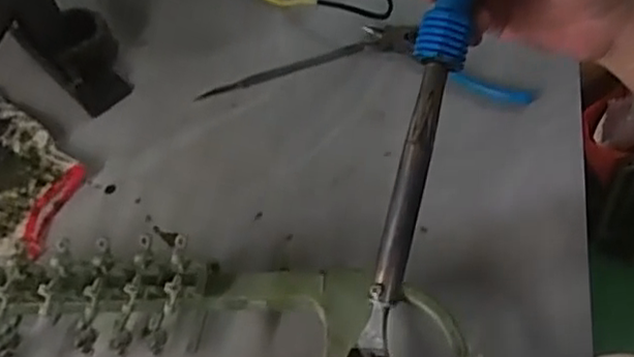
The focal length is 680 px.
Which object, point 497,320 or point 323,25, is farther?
point 323,25

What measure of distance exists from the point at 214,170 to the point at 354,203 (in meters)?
0.109

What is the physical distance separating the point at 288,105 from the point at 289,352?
0.205m

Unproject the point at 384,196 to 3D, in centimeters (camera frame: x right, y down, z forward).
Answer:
(5.0, 1.3, 49.9)

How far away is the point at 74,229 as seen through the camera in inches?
20.80

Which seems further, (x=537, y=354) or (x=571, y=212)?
(x=571, y=212)

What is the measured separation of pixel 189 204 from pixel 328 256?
11.5 centimetres

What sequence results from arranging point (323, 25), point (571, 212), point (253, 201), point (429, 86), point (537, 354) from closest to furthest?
point (429, 86) → point (537, 354) → point (571, 212) → point (253, 201) → point (323, 25)

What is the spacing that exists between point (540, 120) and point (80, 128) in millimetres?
368

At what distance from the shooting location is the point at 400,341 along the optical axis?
422 millimetres

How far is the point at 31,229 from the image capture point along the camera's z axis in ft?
1.704

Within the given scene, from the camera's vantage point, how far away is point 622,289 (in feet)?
3.724

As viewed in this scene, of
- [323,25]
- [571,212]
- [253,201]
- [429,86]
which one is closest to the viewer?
[429,86]

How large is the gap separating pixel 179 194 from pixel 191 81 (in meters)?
0.145

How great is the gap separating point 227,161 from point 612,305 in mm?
883

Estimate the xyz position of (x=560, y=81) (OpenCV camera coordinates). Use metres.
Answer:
(0.183, -0.073, 0.488)

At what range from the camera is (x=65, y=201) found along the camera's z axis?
0.545 metres

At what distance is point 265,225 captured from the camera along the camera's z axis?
49.6 centimetres

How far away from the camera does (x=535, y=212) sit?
461 mm

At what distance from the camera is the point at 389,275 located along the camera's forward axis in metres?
0.323

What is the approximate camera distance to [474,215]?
0.466 metres

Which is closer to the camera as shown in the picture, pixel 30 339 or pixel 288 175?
pixel 30 339

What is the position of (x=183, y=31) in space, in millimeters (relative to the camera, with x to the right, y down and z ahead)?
(-120, -135, 637)
